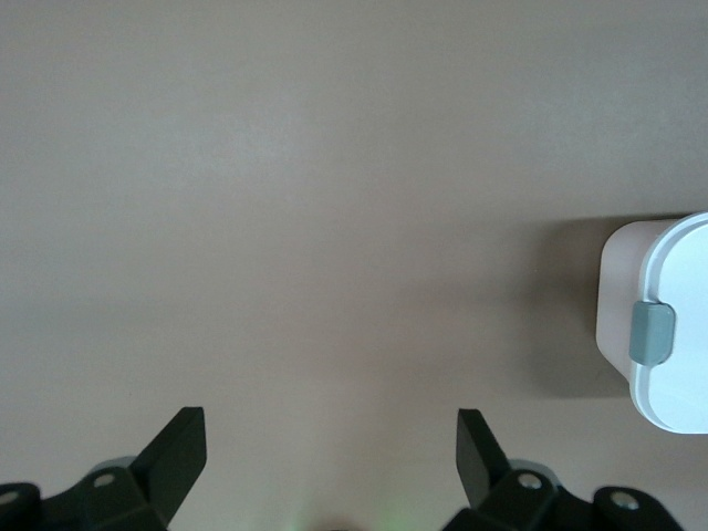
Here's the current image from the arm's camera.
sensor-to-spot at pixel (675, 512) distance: 65 cm.
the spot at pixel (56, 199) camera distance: 58 cm.
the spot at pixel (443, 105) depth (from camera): 54 cm.
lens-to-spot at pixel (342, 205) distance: 57 cm.
